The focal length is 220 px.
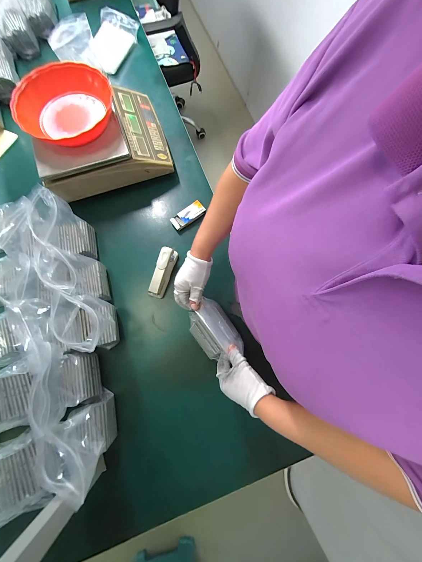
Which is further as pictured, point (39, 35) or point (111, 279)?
point (39, 35)

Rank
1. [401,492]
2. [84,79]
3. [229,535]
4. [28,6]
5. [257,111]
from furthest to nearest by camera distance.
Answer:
[257,111] → [229,535] → [28,6] → [84,79] → [401,492]

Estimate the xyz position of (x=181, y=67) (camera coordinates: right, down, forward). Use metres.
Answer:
(-0.144, -1.033, 1.030)

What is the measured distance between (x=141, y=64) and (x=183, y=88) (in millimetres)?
851

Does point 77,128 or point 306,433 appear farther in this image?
point 77,128

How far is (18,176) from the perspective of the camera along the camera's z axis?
25.60 inches

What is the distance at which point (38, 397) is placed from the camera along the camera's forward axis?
0.339 metres

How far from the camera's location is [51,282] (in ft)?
1.252

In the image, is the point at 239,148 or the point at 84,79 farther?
the point at 84,79

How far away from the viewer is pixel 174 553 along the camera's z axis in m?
0.932

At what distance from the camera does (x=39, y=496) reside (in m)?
0.386

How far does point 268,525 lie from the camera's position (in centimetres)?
105.9

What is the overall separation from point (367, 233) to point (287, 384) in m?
0.180

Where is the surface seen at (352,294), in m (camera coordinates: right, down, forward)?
(0.116, 0.010, 0.177)

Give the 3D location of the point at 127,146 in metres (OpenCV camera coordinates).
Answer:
(-0.199, -0.320, 0.508)

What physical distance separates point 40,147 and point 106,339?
1.489 ft

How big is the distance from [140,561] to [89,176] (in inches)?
57.09

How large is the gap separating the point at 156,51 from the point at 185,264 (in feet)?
4.197

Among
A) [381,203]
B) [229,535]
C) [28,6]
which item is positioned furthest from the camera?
[229,535]

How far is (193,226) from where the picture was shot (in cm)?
56.1

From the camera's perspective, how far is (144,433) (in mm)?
472

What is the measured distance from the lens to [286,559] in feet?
3.268

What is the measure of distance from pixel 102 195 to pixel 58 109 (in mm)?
201
